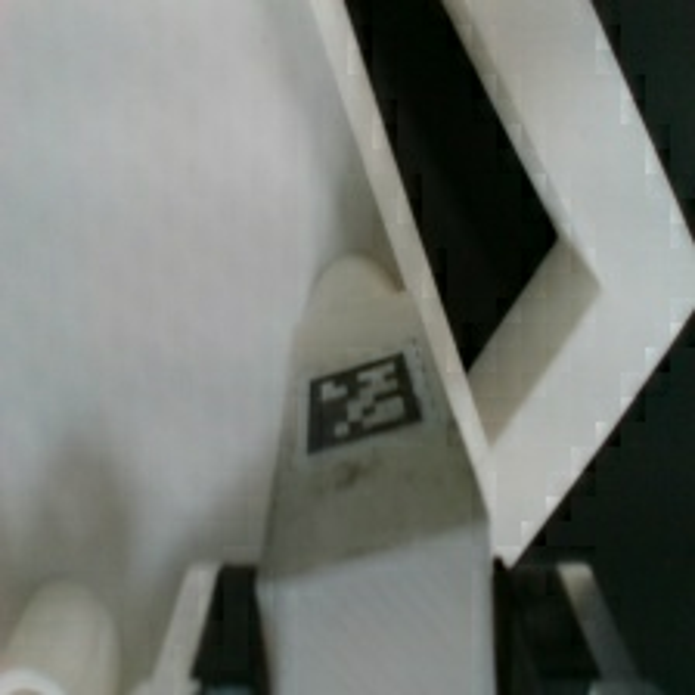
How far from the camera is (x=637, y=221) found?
0.387 ft

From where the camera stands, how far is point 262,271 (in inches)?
5.81

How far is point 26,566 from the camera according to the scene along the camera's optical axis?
16.4 cm

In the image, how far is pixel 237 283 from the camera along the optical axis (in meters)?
0.148

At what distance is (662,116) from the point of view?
0.460 feet

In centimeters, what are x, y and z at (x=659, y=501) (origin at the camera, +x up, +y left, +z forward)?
(-3.0, -10.2, 16.4)

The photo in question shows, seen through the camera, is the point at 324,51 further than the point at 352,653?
Yes

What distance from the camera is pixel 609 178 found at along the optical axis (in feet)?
0.379

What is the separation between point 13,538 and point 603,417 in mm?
184

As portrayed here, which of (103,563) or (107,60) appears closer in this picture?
(107,60)

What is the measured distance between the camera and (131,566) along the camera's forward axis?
0.499ft

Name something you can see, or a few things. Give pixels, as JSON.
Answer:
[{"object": "leg", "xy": [373, 497]}]

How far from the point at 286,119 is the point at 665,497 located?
141mm

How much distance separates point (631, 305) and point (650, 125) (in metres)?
0.038

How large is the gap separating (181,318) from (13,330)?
5.1 cm

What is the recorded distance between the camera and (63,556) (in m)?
0.162

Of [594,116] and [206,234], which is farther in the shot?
[206,234]

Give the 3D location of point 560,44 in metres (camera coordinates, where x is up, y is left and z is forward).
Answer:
(0.037, -0.046, 0.110)
